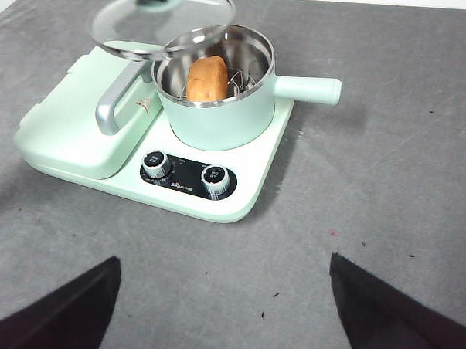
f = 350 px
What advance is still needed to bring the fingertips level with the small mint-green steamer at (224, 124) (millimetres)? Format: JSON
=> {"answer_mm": 320}
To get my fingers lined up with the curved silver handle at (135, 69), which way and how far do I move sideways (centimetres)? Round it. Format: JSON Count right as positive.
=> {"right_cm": -12}
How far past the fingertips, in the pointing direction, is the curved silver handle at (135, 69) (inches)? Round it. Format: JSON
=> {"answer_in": 16}
